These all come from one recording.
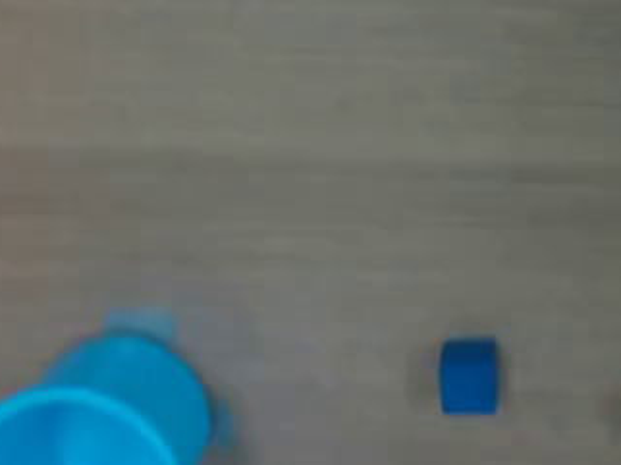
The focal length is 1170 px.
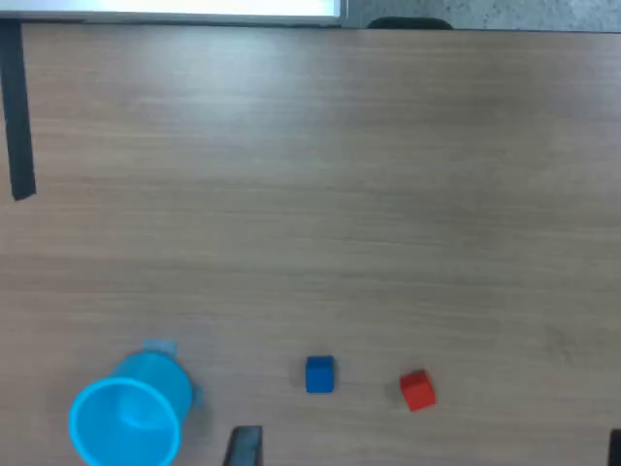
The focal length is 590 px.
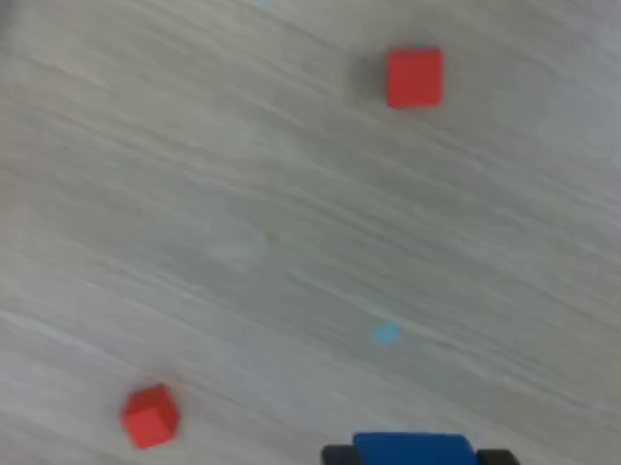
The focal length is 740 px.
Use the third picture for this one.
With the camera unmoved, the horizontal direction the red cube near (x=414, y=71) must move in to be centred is left.
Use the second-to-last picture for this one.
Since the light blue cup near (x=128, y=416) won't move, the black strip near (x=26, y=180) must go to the right in the image to meet it.
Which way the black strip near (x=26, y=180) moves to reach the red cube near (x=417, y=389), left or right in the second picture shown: right.
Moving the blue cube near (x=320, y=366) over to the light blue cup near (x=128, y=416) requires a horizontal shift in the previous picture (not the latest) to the left.
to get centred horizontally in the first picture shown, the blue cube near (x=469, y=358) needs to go left.
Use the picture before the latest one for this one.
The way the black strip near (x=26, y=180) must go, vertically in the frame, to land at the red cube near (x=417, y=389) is down.
